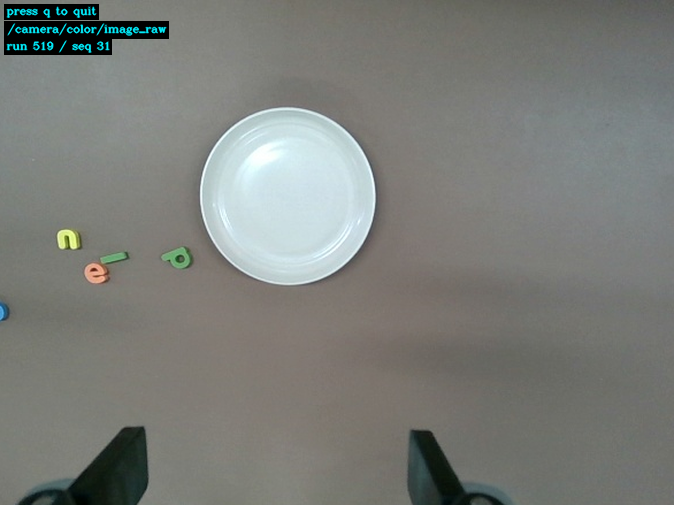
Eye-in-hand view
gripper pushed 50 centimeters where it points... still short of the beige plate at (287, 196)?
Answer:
No
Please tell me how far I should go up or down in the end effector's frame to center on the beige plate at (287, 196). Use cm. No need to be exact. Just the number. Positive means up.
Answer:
11
